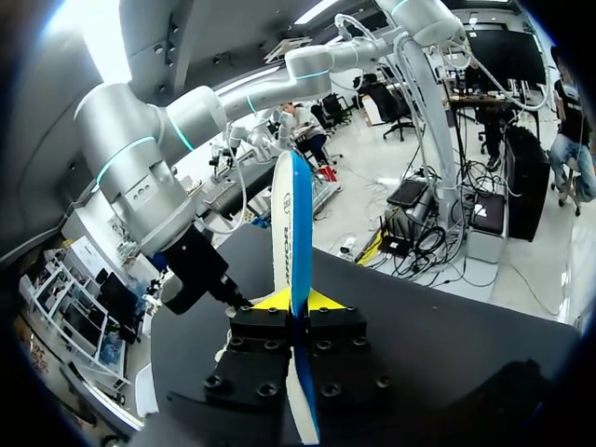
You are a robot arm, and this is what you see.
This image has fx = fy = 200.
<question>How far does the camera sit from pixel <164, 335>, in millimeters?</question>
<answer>I'd say 496 millimeters.</answer>
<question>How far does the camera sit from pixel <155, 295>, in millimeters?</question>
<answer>I'd say 1219 millimeters.</answer>
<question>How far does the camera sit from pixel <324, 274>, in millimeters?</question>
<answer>I'd say 415 millimeters.</answer>
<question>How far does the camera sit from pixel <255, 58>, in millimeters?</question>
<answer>I'd say 3717 millimeters.</answer>
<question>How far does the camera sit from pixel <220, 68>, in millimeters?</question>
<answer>I'd say 3393 millimeters.</answer>
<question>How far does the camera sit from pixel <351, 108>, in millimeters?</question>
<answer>I'd say 5102 millimeters.</answer>
